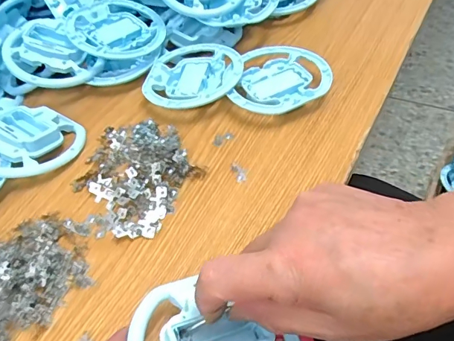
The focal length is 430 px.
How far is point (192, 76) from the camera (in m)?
0.435
